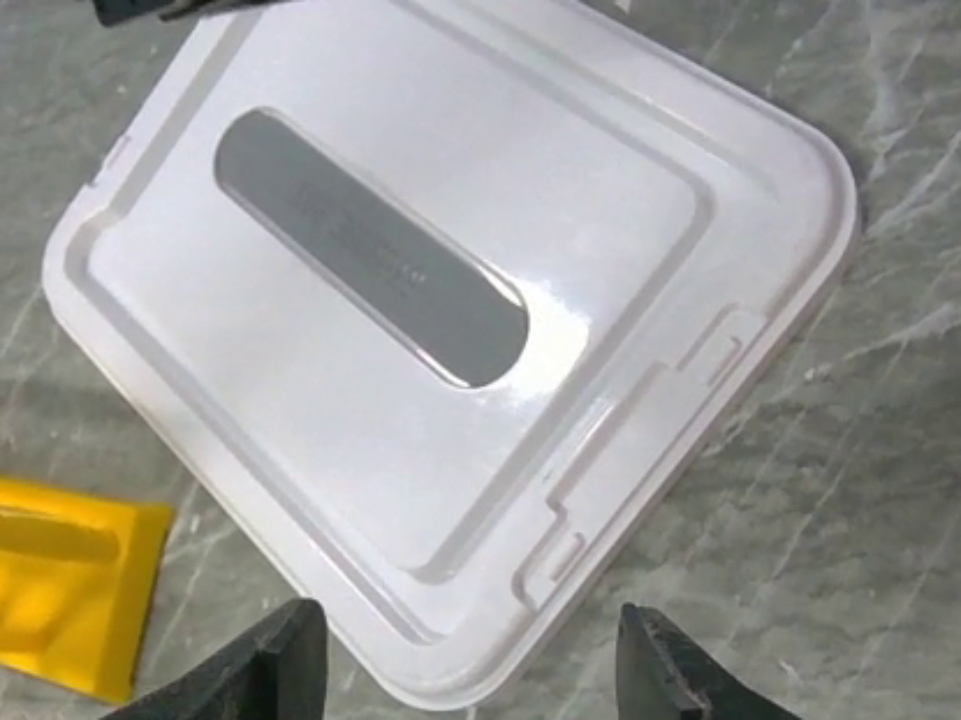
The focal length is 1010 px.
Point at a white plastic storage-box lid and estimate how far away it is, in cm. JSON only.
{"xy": [445, 246], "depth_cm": 35.7}
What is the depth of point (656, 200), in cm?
32.4
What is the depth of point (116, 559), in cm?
38.5
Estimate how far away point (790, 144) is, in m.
0.307
